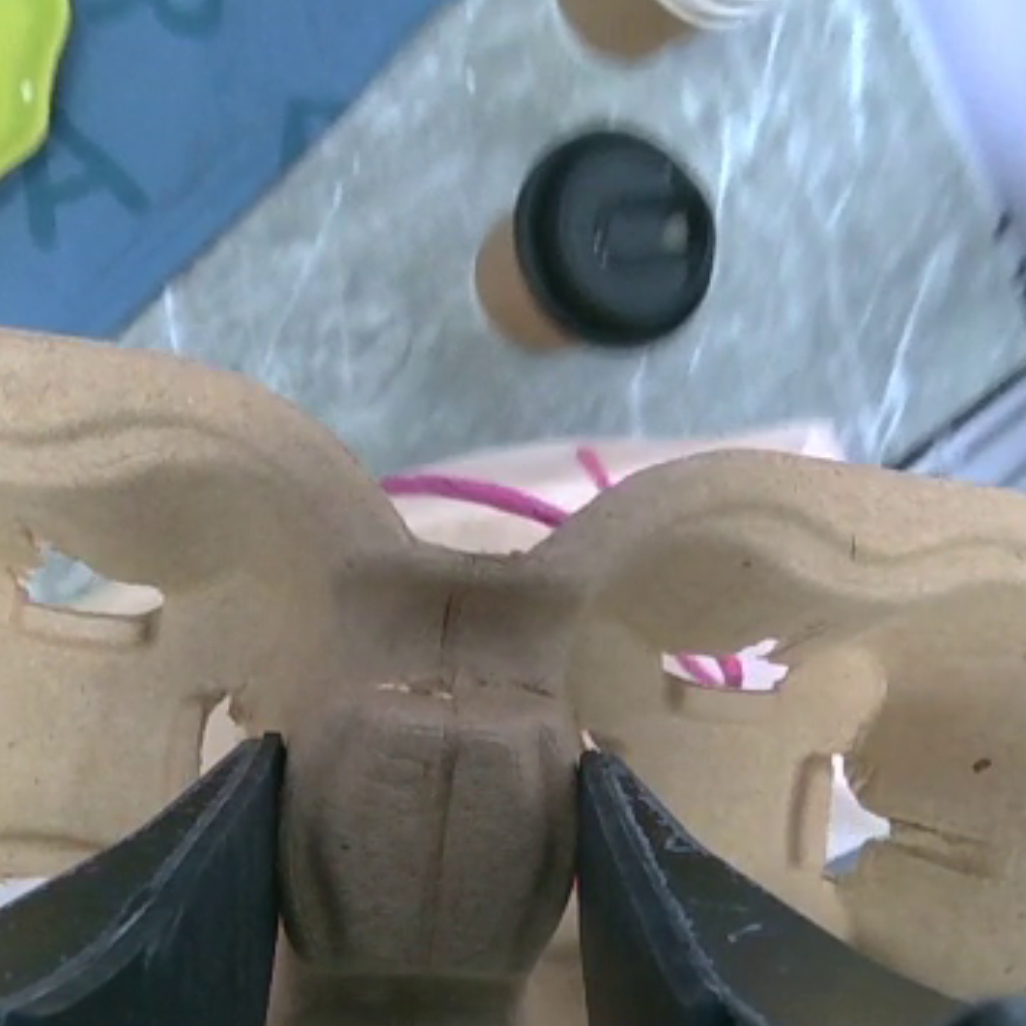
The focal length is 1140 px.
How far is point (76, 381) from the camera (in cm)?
13.0
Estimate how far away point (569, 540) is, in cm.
13.9
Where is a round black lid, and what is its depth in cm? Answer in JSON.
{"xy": [612, 221], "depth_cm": 44.5}
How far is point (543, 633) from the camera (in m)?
0.14
